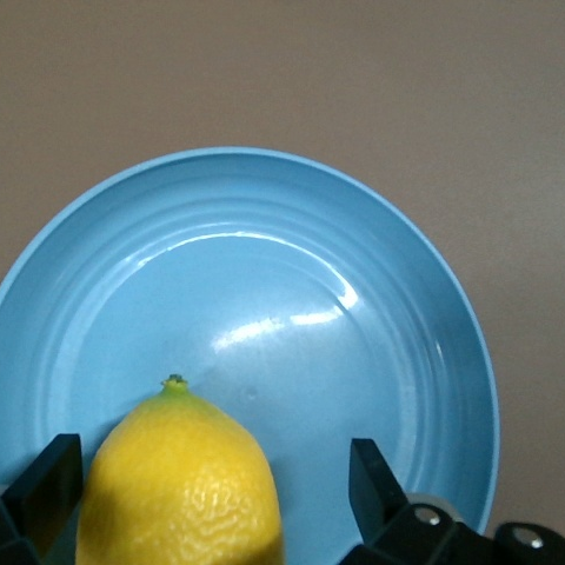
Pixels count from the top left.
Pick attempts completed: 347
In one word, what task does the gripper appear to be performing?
Grasping

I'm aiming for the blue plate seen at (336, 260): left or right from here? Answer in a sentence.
To reach the blue plate seen at (336, 260), the hand has to go right.

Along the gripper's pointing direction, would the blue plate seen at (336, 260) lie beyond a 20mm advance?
yes

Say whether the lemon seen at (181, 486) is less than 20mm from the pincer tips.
no

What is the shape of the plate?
The plate is round.

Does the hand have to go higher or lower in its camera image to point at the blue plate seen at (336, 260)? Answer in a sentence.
In the camera picture, the vertical way to aim at the blue plate seen at (336, 260) is up.

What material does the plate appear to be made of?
The plate appears to be made of plastic.

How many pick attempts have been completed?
A total of 347 pick attempts have been completed.

